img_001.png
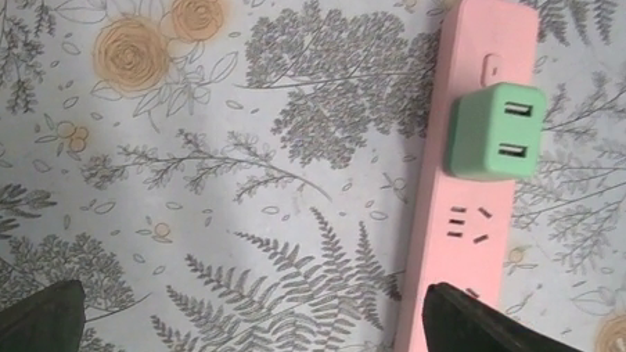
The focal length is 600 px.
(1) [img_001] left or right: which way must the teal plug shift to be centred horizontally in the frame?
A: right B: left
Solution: B
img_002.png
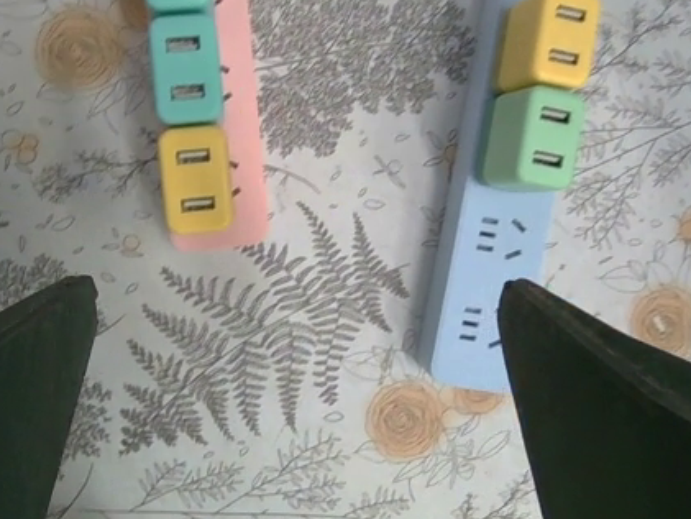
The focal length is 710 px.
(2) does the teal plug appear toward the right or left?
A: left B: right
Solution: A
